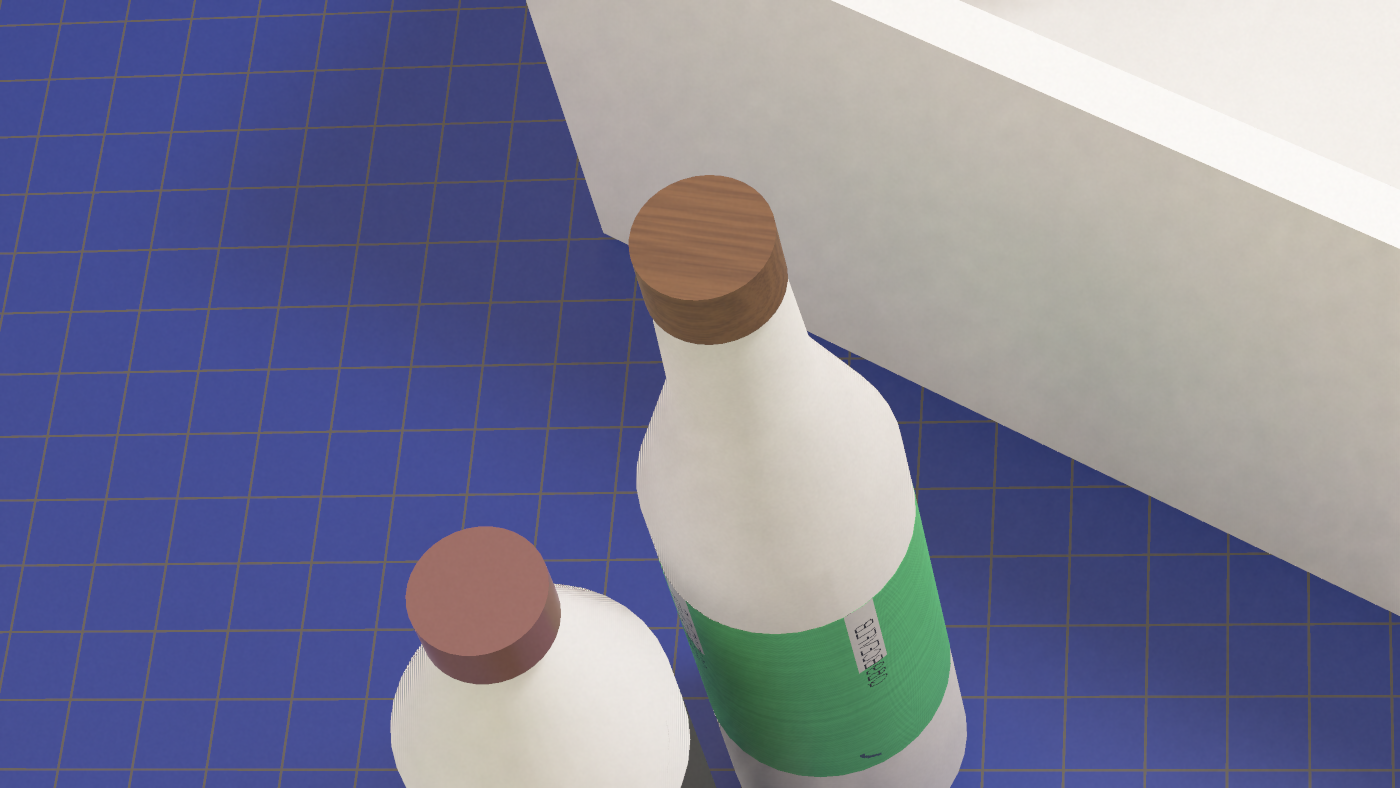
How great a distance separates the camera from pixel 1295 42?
1.030 metres

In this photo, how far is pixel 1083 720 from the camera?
93.9cm

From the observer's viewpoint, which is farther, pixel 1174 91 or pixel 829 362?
pixel 1174 91

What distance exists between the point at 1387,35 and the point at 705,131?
0.673ft

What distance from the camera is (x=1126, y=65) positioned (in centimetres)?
103.5

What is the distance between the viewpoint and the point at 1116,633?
950 mm

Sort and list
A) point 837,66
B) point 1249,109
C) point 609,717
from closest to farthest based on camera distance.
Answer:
1. point 609,717
2. point 837,66
3. point 1249,109

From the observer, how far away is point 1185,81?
1.029m

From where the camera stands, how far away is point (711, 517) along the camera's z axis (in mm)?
806

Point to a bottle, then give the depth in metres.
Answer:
[785,516], 0.803 metres

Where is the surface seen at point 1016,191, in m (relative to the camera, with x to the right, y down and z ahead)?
(0.074, -0.047, 0.876)

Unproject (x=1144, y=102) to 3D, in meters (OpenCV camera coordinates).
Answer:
(0.098, -0.064, 0.825)

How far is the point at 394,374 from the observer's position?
1025mm

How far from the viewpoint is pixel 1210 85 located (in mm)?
1027

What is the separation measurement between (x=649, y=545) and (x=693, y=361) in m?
0.223

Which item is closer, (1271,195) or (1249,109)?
(1271,195)

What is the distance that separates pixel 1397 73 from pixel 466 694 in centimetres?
36.9

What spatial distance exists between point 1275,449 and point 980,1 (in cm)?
20.3
